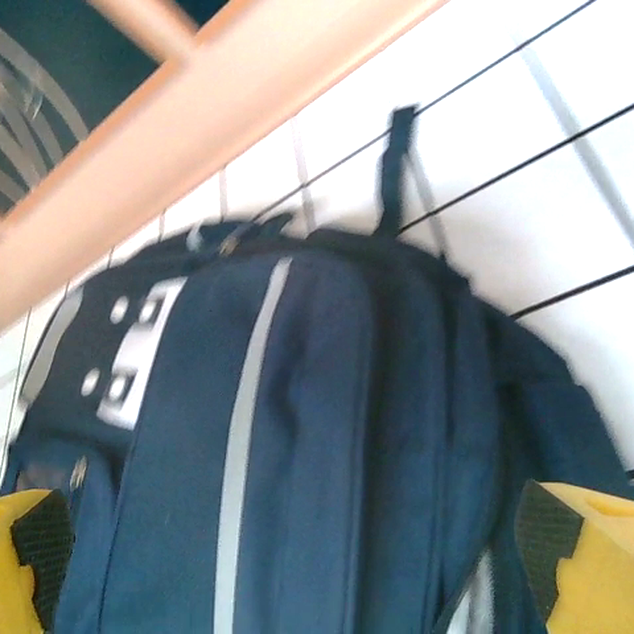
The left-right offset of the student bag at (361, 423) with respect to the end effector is 3.3 centimetres right.
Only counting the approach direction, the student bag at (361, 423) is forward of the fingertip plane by 11.9 centimetres.
